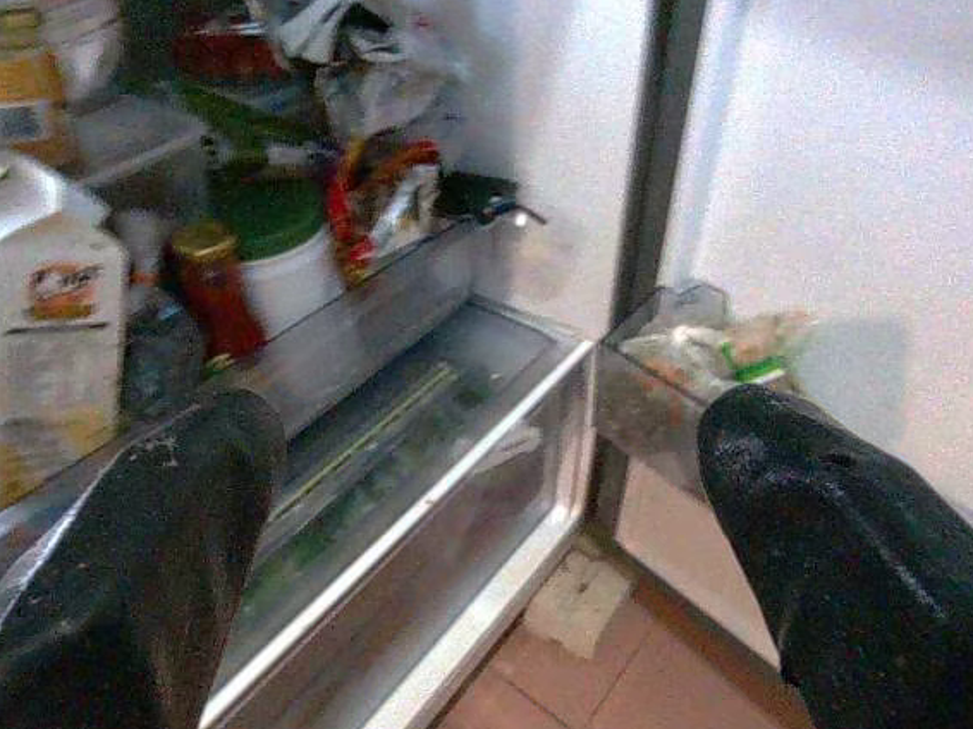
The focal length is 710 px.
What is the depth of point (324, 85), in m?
0.518
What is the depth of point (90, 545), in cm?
6.2
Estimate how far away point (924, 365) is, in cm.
48.2
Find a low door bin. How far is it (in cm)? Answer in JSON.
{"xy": [690, 355], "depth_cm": 48.9}
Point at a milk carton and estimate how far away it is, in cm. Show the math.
Location: (24, 348)
Edges: (29, 159), (45, 480)
Size in the image = √((45 − 29)² + (480 − 159)²) = 321 px
Physical size ≈ 18.4 cm
Depth = focal length × physical size ÷ size in the image = 710 × 18.4 ÷ 321 = 40.7 cm
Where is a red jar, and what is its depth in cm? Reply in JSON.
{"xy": [215, 294], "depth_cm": 47.4}
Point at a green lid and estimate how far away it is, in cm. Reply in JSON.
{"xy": [277, 215], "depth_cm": 50.5}
